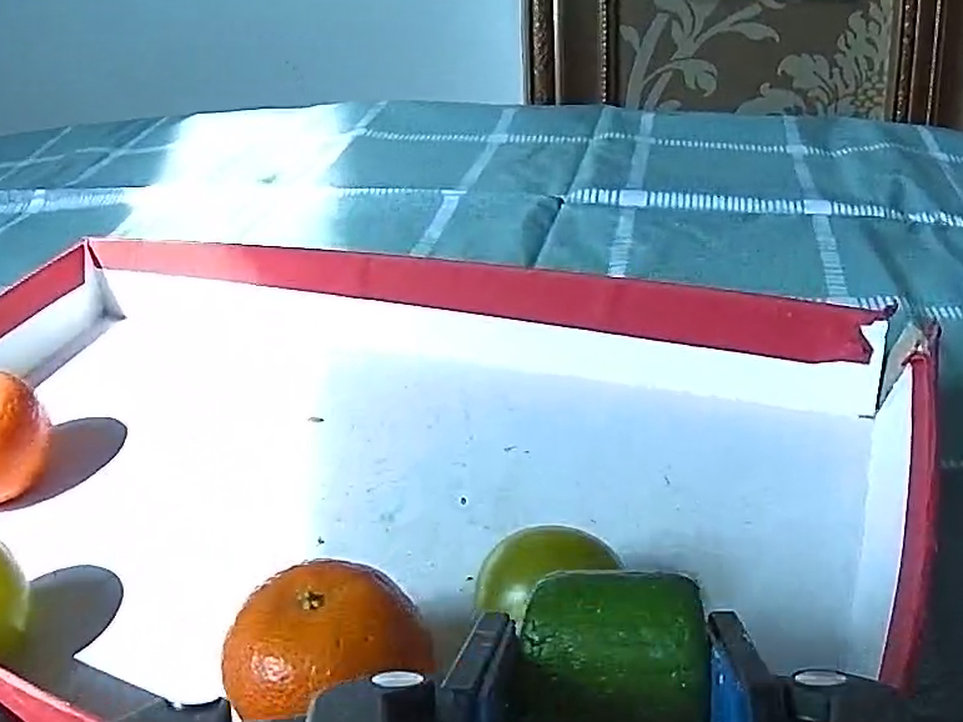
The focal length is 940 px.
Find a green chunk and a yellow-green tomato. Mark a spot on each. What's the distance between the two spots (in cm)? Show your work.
Green chunk: pixel (612, 676), depth ~ 12.7 cm
Yellow-green tomato: pixel (507, 563), depth ~ 19.4 cm
Gap across the image ~ 2.2 cm
Depth gap = 19.4 - 12.7 = 6.7 cm
Straight-line distance = sqrt(gap across the image**2 + depth gap**2) = sqrt(2.2**2 + 6.7**2) = 7.1 cm
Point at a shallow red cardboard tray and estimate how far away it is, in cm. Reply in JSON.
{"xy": [257, 411], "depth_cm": 28.9}
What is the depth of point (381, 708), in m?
0.089
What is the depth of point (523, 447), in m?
0.273
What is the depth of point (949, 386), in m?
0.310
